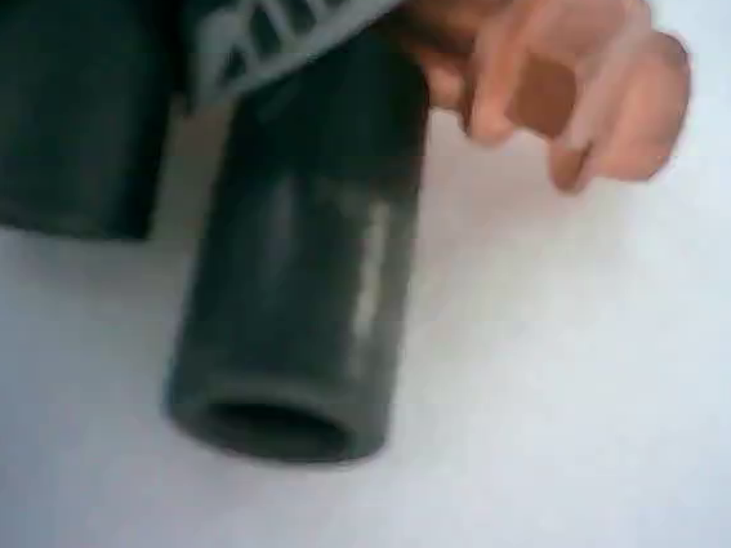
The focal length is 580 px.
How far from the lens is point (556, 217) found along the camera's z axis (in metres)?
0.141

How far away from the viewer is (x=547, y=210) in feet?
0.460

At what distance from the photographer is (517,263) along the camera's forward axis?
14.6 centimetres

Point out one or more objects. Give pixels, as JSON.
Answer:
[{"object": "black sleeve", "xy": [292, 294]}]

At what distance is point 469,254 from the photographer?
5.69 inches

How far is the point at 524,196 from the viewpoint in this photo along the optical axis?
0.139m
